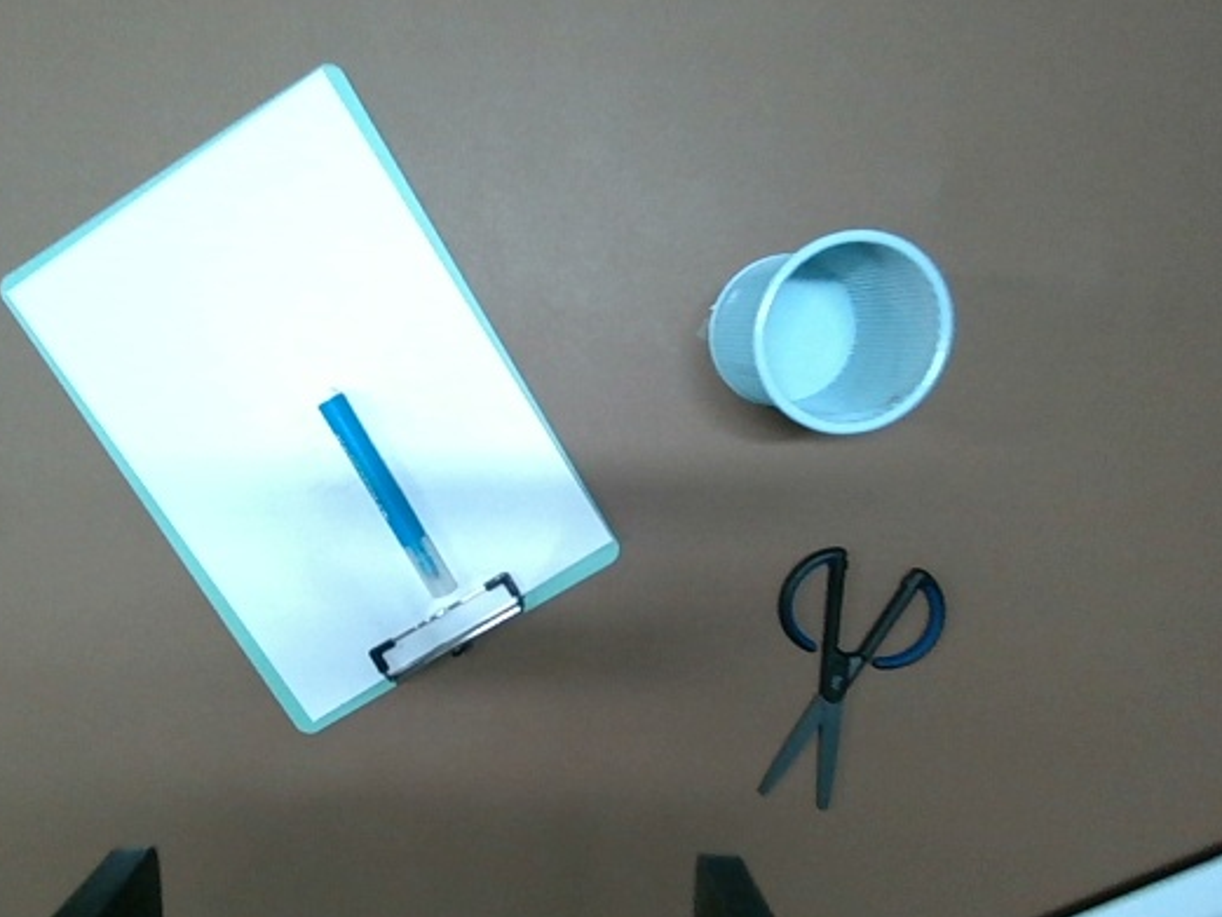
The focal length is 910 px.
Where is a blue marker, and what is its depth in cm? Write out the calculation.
Pixel: (336, 409)
Edges: (329, 399), (446, 592)
Size in the image = √((446 - 329)² + (592 - 399)²) = 226 px
Actual size ≈ 12.7 cm
Depth = focal length · actual size / size in the image = 910 · 12.7 / 226 = 51.1 cm
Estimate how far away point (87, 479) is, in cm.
51.9
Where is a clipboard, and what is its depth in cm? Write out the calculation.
Pixel: (273, 275)
Edges: (165, 172), (446, 652)
Size in the image = √((446 - 165)² + (652 - 172)²) = 556 px
Actual size ≈ 30.5 cm
Depth = focal length · actual size / size in the image = 910 · 30.5 / 556 = 49.9 cm
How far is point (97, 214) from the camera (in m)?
0.49
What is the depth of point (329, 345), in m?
0.50
